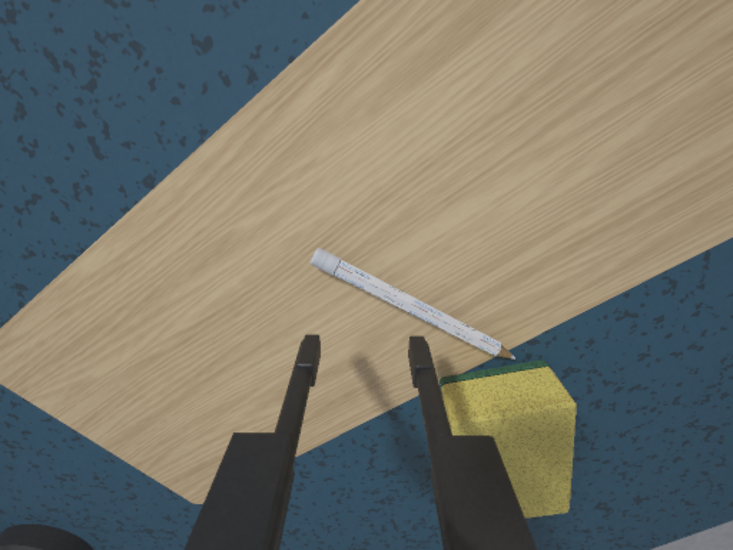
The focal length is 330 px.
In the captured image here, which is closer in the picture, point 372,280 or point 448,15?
point 448,15

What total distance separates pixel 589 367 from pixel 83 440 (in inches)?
15.41

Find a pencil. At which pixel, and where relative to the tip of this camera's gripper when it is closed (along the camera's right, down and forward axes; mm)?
(407, 302), offset (25, -21, 22)

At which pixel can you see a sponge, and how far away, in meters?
[520,428], 0.203 meters

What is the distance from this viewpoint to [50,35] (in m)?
0.148

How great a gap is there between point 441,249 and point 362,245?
0.151 ft

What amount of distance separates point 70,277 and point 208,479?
0.201 m

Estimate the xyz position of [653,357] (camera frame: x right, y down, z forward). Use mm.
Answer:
(199, 57, 230)

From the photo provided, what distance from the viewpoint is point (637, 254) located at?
0.640ft

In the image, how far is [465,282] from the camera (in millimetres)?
204

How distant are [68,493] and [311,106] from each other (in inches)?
15.46

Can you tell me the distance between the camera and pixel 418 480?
0.291 meters

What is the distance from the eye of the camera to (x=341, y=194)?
0.179m

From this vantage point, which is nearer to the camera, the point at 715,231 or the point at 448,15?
the point at 448,15

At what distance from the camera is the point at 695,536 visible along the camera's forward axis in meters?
1.749

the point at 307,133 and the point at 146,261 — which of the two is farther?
the point at 146,261

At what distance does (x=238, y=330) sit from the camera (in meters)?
0.219

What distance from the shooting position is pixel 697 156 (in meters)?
0.171

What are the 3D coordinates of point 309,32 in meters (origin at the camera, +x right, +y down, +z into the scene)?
(-0.025, -0.108, 0.148)
